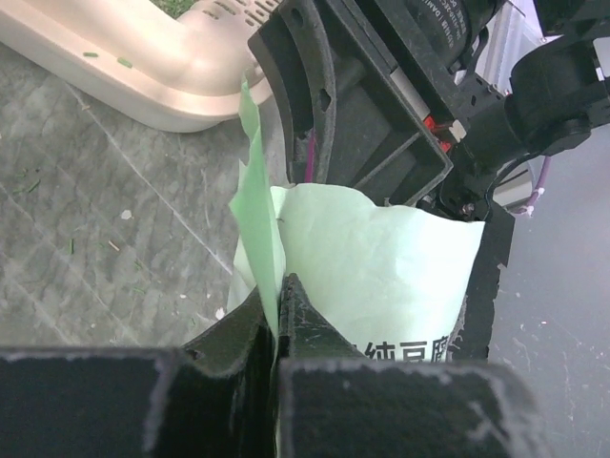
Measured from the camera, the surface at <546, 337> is 0.442 m away.
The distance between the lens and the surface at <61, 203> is 0.265 m.
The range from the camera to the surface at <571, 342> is 0.459 m.
